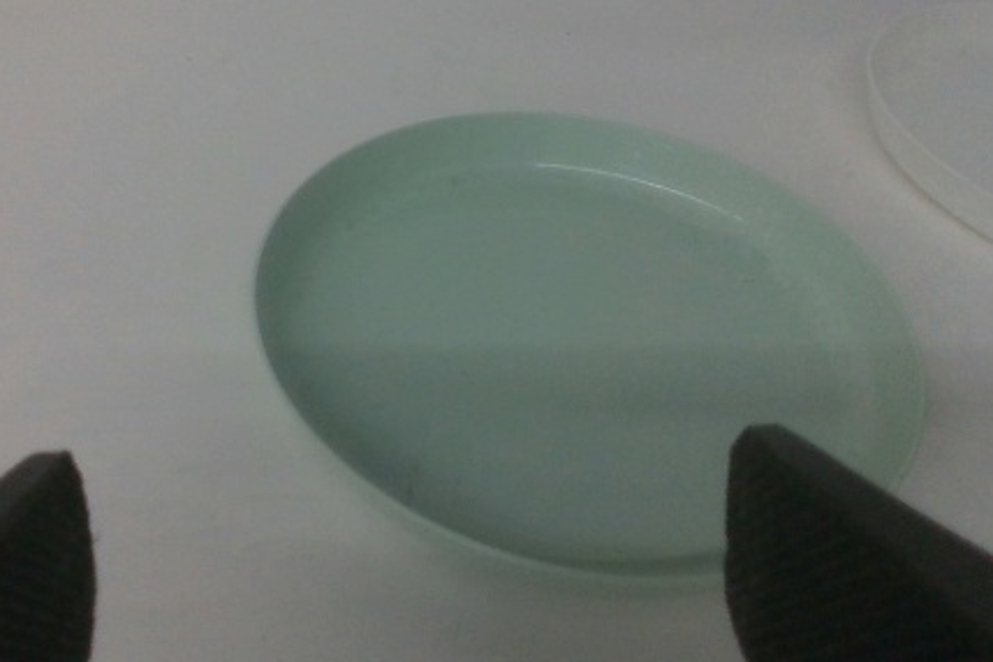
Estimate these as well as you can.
the mint green bowl located at (556,299) width, estimated: 18.1 cm.
the mint green bowl located at (556,299) z distance from camera: 31.6 cm.
